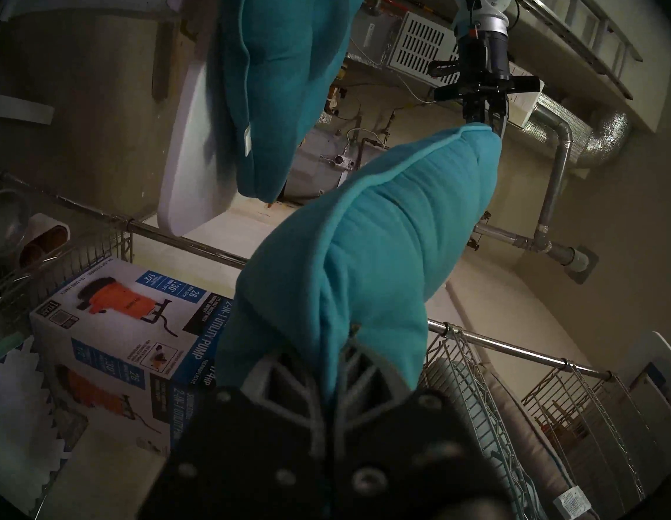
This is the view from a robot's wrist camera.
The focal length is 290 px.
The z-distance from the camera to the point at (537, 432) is 46.6 cm.
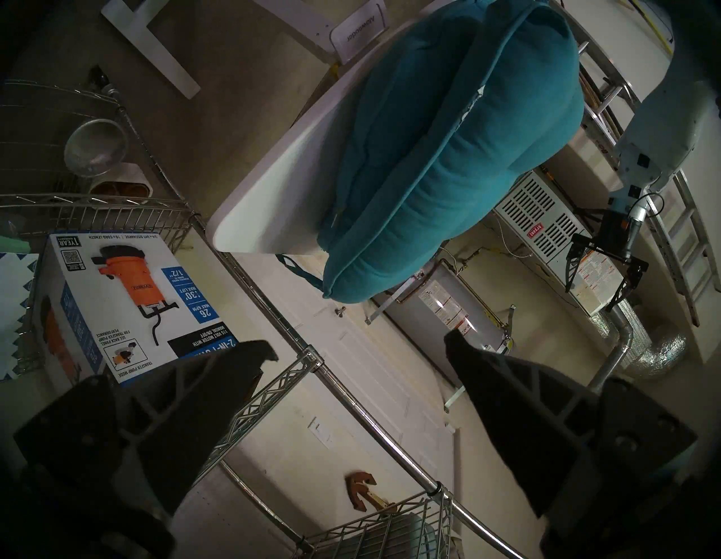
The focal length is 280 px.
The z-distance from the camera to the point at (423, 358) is 224.5 cm.
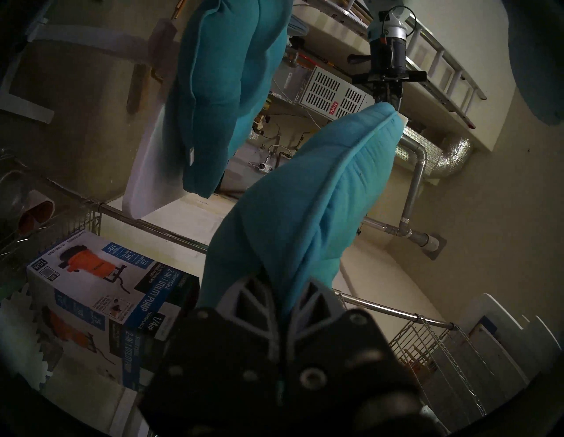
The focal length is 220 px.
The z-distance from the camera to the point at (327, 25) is 154.6 cm.
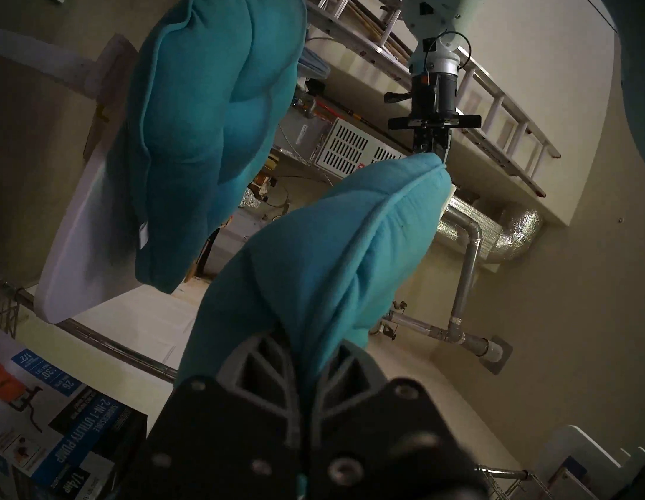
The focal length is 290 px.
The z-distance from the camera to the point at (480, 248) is 224.7 cm.
